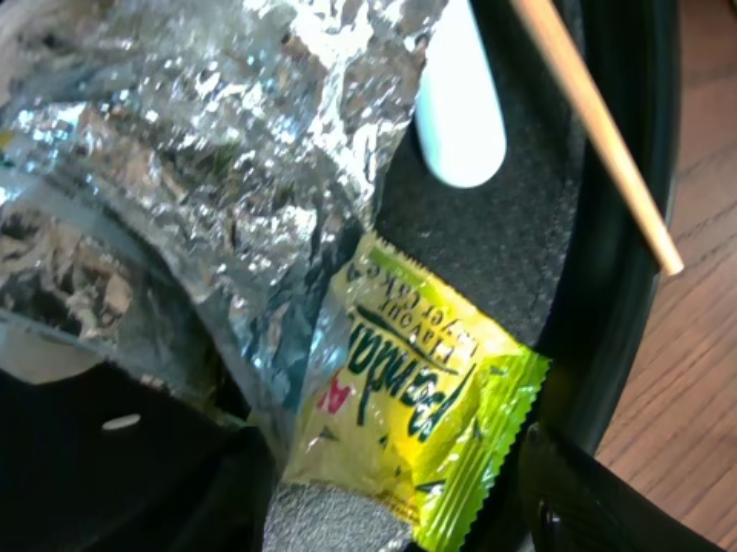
- Which of these is closer to the viewer: the spot at pixel (229, 469) or the spot at pixel (120, 469)? Tell me briefly.
- The spot at pixel (229, 469).
- Distance between the spot at pixel (516, 402) and the spot at pixel (177, 508) please
Tell me briefly.
- It comes to 0.085 m.
- dist the spot at pixel (120, 469) to the spot at pixel (48, 62)? Tell me briefly.
- Best guess: 0.080 m.
- Which one is closer up, the spot at pixel (516, 402) or the spot at pixel (244, 235)? Tell me briefly.
- That would be the spot at pixel (244, 235).
- depth from camera for the spot at pixel (461, 201)
Tell me briefly.
- The camera is 0.129 m from the spot at pixel (461, 201).
- From the camera, how far is the spot at pixel (177, 508)? Tell me briefly.
- I'd estimate 0.064 m.
- Need depth of the spot at pixel (48, 62) from the camera. Tell me briefly.
- Close to 0.076 m.
- Measure the spot at pixel (244, 235) to the spot at pixel (461, 201), straight line. Tell me briefly.
- That's roughly 0.067 m.
